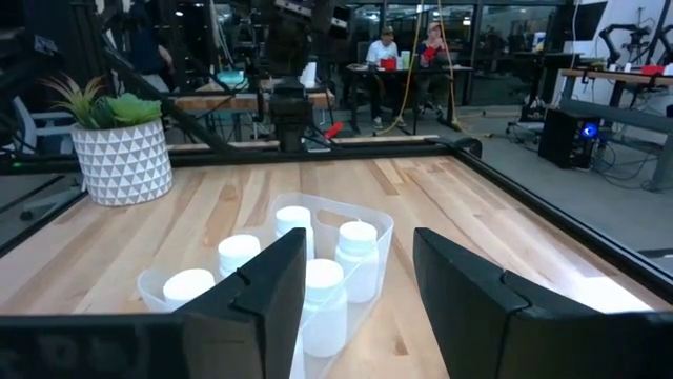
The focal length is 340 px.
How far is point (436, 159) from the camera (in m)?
0.764
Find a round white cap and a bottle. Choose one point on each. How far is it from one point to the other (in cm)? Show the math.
Round white cap: pixel (323, 268), depth ≈ 26.9 cm
Bottle: pixel (361, 278), depth ≈ 28.3 cm
Difference across the image ≈ 3.3 cm
Depth difference = 28.3 - 26.9 = 1.4 cm
Total distance = sqrt(difference across the image^2 + depth difference^2) = sqrt(3.3^2 + 1.4^2) = 3.6 cm
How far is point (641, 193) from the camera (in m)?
2.470
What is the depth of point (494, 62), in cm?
419.3
